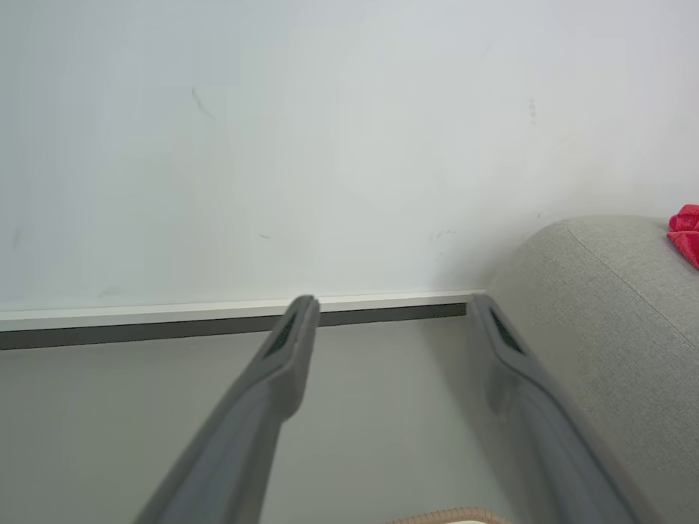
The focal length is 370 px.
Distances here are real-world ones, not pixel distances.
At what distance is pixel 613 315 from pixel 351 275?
1.302 feet

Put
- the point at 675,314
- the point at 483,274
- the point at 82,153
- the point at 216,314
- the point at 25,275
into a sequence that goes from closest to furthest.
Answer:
the point at 675,314 → the point at 82,153 → the point at 25,275 → the point at 216,314 → the point at 483,274

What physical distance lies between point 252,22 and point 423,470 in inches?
23.37

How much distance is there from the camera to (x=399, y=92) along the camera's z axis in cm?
46.6

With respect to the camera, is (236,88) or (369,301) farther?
(369,301)

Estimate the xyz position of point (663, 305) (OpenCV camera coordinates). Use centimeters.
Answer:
(34.1, 4.7, 36.0)

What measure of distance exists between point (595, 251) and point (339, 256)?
14.64 inches

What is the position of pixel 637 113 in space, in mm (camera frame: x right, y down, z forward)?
(485, -253, 573)

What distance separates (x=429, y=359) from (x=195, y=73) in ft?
1.86

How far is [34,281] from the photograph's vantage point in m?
0.51

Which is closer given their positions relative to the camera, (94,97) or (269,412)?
(269,412)

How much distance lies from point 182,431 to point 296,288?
0.865 feet

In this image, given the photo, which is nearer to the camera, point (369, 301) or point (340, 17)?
point (340, 17)

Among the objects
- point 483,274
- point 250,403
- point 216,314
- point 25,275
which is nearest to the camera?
point 250,403

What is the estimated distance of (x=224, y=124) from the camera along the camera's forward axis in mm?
442

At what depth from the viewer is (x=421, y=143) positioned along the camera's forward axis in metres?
0.52

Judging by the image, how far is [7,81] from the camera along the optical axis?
36.7 cm

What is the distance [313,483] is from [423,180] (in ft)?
1.49

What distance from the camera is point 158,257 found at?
1.749 feet

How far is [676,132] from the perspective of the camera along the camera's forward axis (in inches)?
24.42

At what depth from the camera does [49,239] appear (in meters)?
0.48

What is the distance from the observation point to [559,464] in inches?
2.28

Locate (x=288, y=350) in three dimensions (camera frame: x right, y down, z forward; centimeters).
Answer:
(-1.4, 2.1, 8.6)
